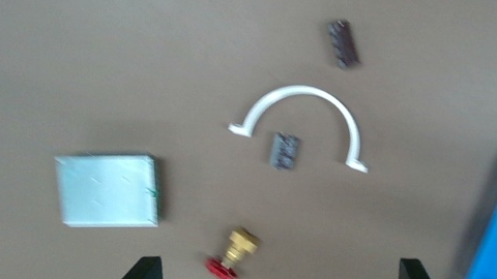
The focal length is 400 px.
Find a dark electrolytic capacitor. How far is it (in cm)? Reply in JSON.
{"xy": [340, 28], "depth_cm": 54.2}
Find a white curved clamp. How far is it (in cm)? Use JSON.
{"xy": [243, 129], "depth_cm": 56.2}
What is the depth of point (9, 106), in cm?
57.6
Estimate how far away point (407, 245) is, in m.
0.61
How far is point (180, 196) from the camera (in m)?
0.60
